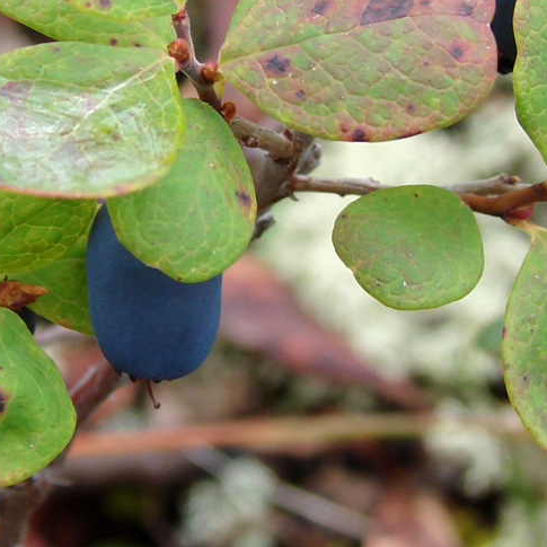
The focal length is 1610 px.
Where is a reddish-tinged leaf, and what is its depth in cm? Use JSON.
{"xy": [363, 40], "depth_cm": 7.9}
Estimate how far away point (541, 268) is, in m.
0.086
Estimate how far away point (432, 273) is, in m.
0.082
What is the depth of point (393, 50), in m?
0.078
